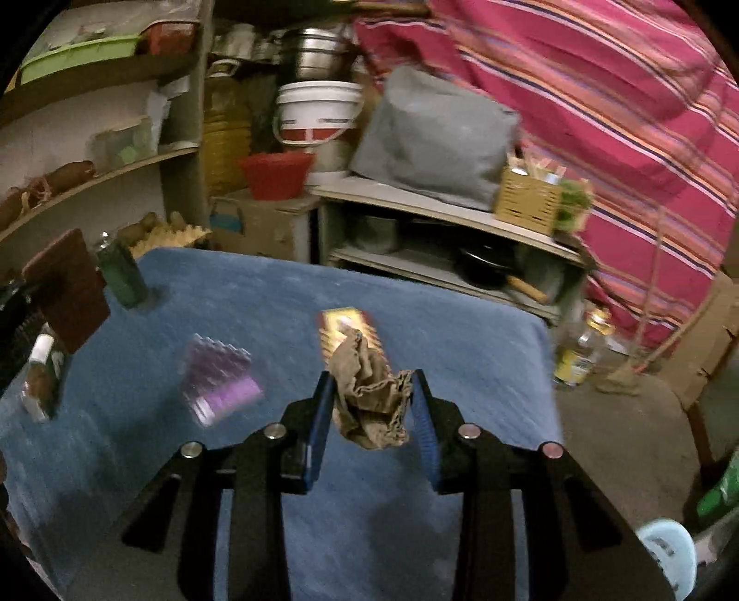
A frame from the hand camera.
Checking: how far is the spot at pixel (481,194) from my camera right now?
About 64.2 centimeters.
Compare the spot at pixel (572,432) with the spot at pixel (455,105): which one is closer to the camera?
The spot at pixel (455,105).
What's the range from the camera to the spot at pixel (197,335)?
About 29.8 centimeters.
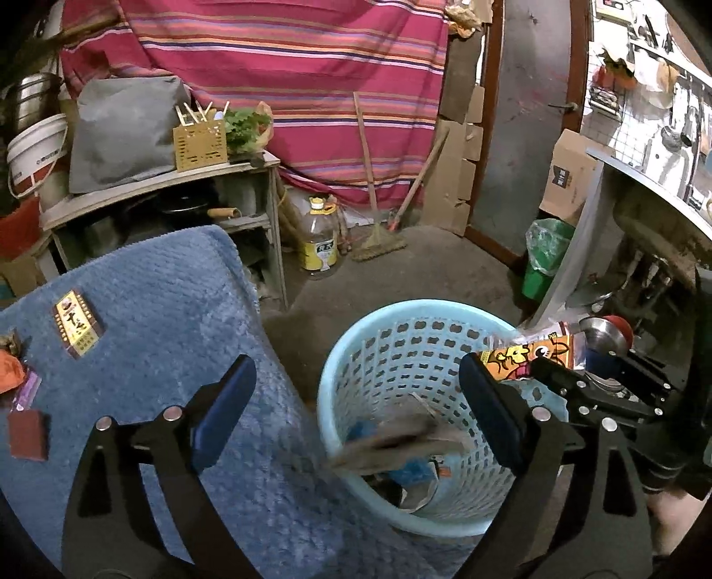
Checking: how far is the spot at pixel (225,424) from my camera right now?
About 7.6 centimeters.
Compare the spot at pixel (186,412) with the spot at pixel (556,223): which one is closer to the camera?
The spot at pixel (186,412).
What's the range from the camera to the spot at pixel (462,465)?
About 32.5 centimeters.
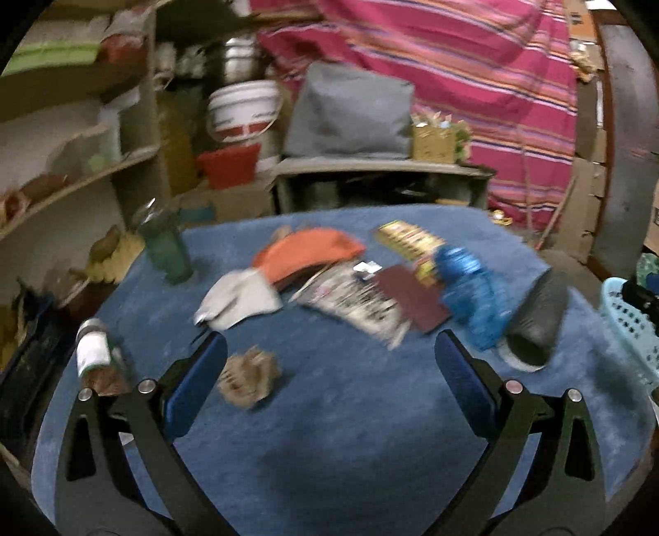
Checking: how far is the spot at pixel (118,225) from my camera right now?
About 66.0 centimeters.
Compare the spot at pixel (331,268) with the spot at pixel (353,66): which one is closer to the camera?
The spot at pixel (331,268).
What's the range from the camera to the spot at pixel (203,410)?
About 16.8 centimeters.
